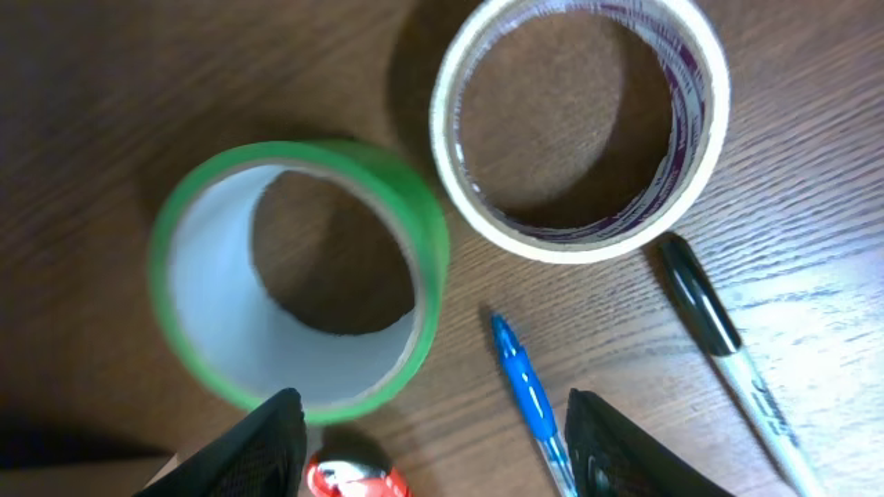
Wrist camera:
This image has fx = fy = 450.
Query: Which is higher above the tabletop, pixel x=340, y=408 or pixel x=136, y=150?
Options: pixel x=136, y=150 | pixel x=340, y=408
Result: pixel x=340, y=408
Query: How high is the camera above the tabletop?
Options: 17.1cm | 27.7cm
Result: 17.1cm
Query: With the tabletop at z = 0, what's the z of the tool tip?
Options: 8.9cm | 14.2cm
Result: 8.9cm
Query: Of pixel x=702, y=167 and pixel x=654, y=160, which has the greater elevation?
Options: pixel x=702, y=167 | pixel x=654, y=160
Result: pixel x=702, y=167
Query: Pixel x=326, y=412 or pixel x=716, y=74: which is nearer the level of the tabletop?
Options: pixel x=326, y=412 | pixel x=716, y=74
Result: pixel x=716, y=74
